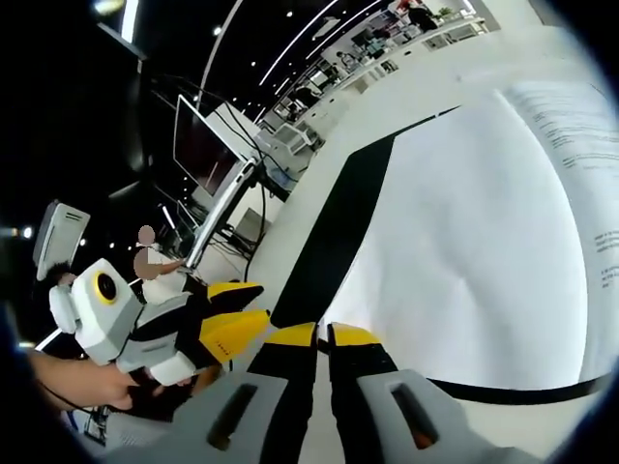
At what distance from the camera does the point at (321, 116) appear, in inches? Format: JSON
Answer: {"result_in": 91.4}
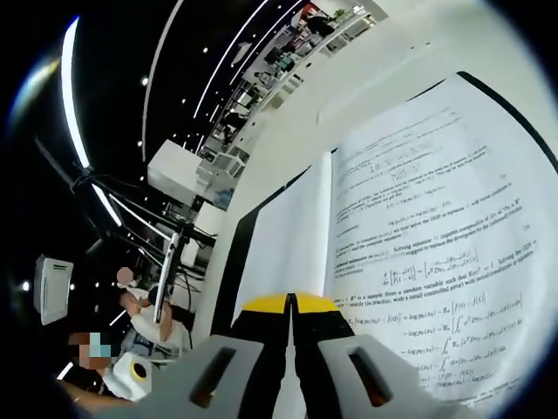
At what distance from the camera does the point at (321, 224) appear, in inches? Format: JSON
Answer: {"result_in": 6.4}
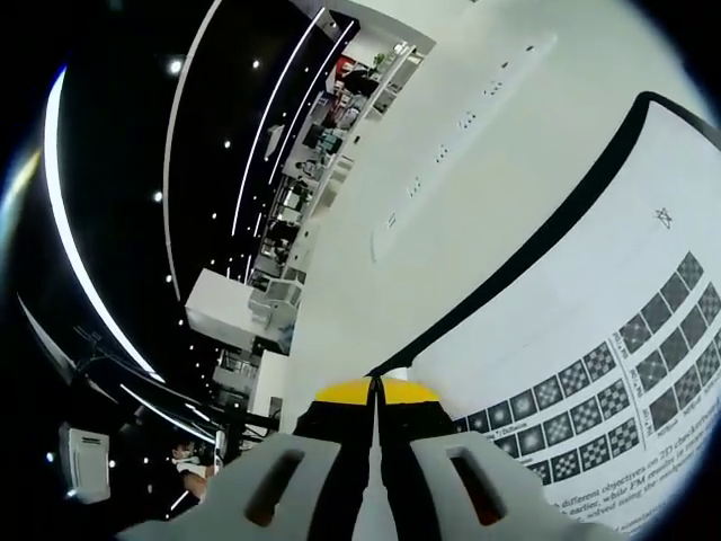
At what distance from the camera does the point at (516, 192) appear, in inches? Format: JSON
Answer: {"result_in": 4.0}
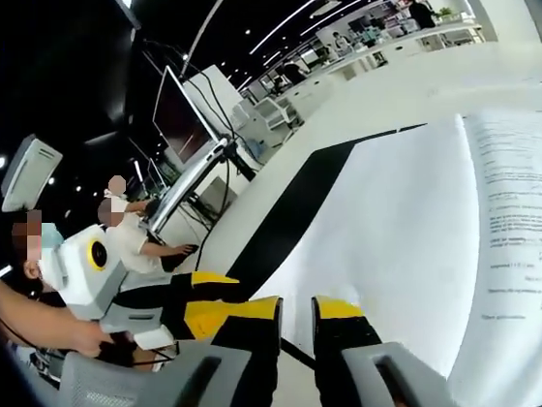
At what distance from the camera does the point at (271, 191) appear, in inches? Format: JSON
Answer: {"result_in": 16.0}
